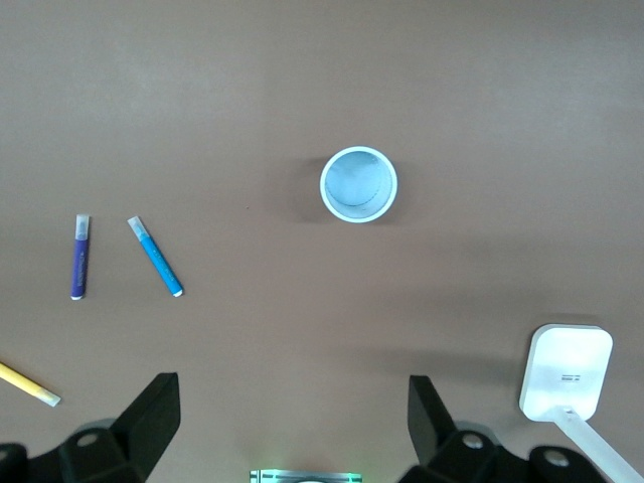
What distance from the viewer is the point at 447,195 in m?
0.557

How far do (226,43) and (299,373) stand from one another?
1.627 feet

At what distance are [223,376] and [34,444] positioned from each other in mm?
358

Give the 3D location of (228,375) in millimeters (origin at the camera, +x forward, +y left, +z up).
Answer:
(628, 154, -215)

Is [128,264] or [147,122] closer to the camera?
[147,122]

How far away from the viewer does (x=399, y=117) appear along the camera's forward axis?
532 millimetres

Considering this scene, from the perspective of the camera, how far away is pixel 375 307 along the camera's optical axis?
0.599 m

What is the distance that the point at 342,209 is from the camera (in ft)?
1.773

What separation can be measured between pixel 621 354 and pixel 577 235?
0.220m

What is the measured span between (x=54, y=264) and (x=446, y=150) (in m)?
0.602

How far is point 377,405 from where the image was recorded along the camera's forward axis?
64.1 centimetres

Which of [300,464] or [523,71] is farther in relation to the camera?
[300,464]

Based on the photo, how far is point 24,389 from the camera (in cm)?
62.4

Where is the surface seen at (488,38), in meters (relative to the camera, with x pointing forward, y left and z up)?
(0.508, -0.216, 0.269)

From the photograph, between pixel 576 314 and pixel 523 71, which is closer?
pixel 523 71

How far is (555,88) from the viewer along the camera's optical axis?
52.2 centimetres

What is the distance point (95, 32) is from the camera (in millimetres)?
507

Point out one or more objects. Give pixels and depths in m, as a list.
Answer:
- blue cup (357,182): 0.549 m
- blue marker (155,257): 0.573 m
